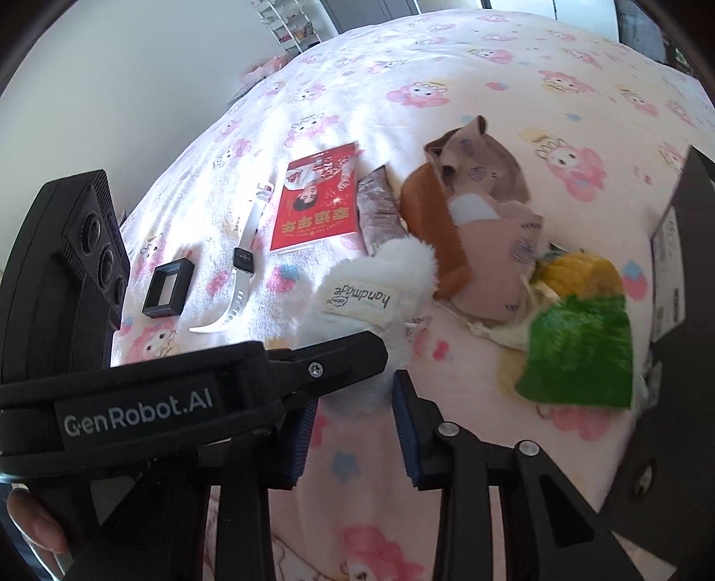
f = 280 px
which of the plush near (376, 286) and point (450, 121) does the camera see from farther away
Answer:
point (450, 121)
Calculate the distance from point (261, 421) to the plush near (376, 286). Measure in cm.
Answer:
9.2 cm
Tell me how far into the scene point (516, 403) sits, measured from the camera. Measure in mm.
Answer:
136 mm
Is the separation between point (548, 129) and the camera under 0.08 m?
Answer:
no
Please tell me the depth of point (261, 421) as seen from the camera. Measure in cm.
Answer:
6.3 cm
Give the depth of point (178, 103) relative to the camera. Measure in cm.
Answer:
119.9 cm
